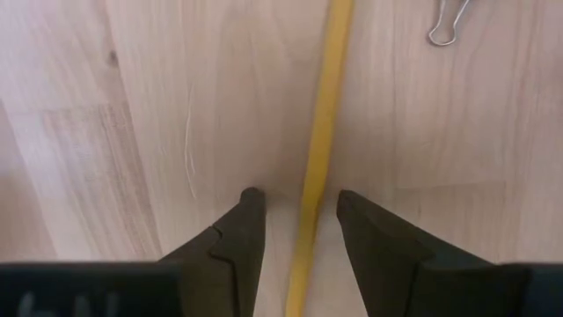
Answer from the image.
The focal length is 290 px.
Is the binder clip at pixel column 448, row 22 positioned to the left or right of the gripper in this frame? Right.
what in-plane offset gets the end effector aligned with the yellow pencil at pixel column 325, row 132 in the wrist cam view 4 mm right, 29 mm up.
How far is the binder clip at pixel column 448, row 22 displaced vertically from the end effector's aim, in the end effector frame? 64 mm up.
